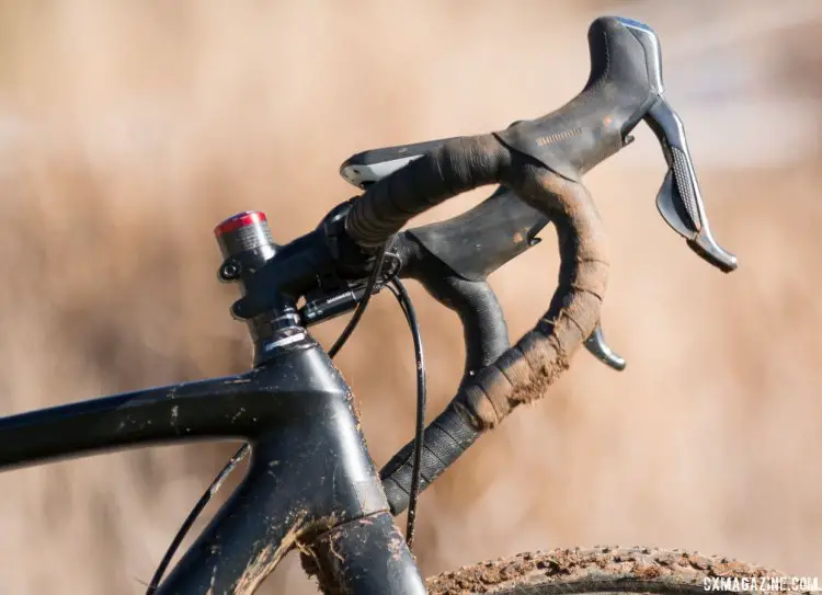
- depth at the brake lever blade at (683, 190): 71 cm
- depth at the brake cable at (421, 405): 79 cm
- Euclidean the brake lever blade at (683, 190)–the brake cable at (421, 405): 21 cm
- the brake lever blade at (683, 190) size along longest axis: 10 cm
